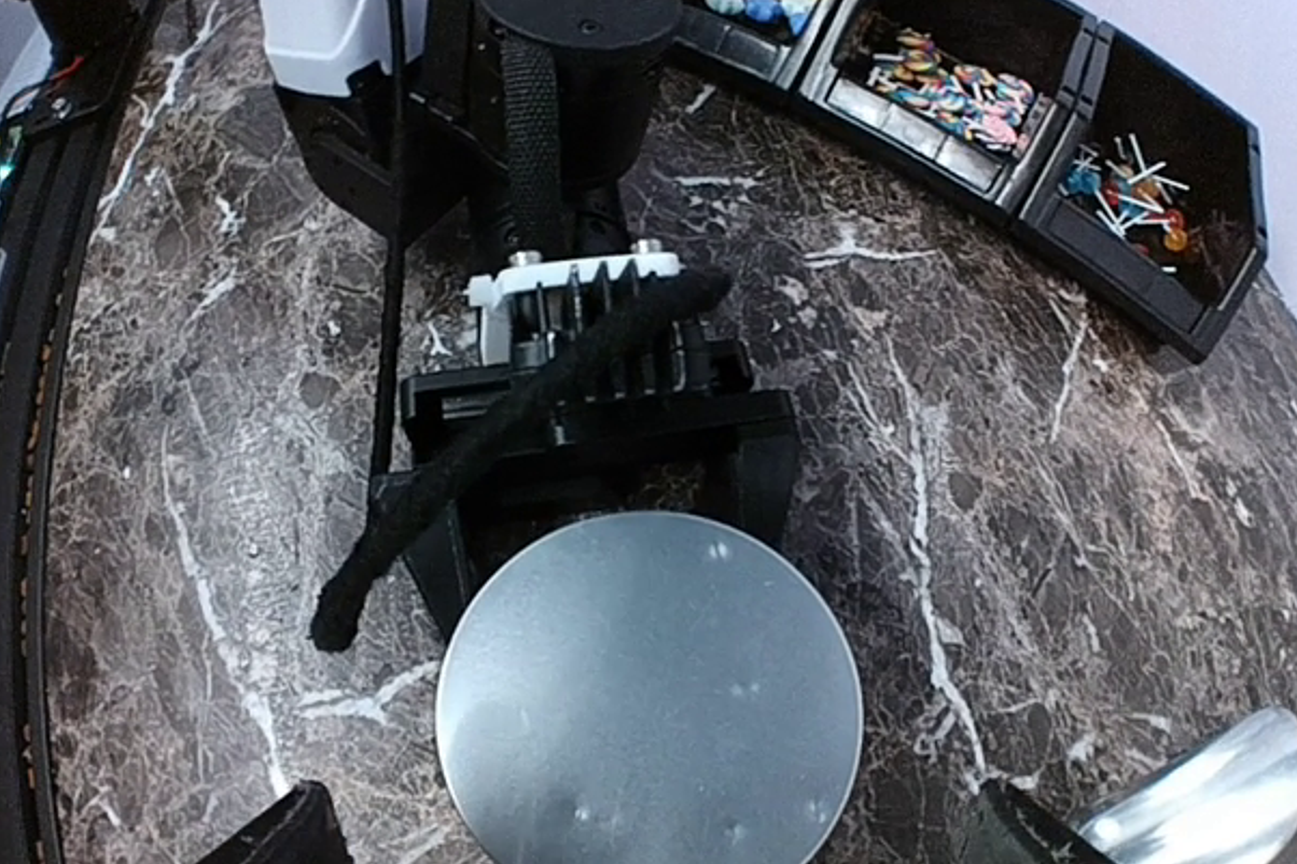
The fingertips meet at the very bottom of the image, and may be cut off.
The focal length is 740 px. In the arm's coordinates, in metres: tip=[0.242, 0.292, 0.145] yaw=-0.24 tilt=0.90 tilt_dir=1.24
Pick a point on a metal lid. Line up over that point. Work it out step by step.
Metal lid: at (649, 701)
Where the gripper would land: (630, 823)
Offset right in the picture ≈ 0.003 m
Offset up in the picture ≈ 0.024 m
Picture right, in the arm's axes = (cos(yaw), sin(yaw)) = (cos(-0.24), sin(-0.24)) = (0.971, -0.238)
Picture up, in the arm's axes = (-sin(yaw), cos(yaw)) = (0.238, 0.971)
Move = offset right · picture right + offset up · picture up = 0.003 · (0.971, -0.238) + 0.024 · (0.238, 0.971) = (0.009, 0.023) m
Target = tip + move = (0.242, 0.292) + (0.009, 0.023) = (0.251, 0.315) m
Length of the move = √(0.009² + 0.023²) = 0.025 m
Lined up already (within 0.02 m)? 0.025 ≥ 0.02, so no
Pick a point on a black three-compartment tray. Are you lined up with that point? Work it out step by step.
Black three-compartment tray: at (858, 1)
Where the gripper would land: (630, 823)
Offset right in the picture ≈ 0.105 m
Offset up in the picture ≈ 0.331 m
Picture right, in the arm's axes = (cos(yaw), sin(yaw)) = (cos(-0.24), sin(-0.24)) = (0.971, -0.238)
Picture up, in the arm's axes = (-sin(yaw), cos(yaw)) = (0.238, 0.971)
Move = offset right · picture right + offset up · picture up = 0.105 · (0.971, -0.238) + 0.331 · (0.238, 0.971) = (0.181, 0.296) m
Target = tip + move = (0.242, 0.292) + (0.181, 0.296) = (0.423, 0.588) m
Length of the move = √(0.181² + 0.296²) = 0.347 m
Lined up (within 0.02 m)? 0.347 ≥ 0.02, so no
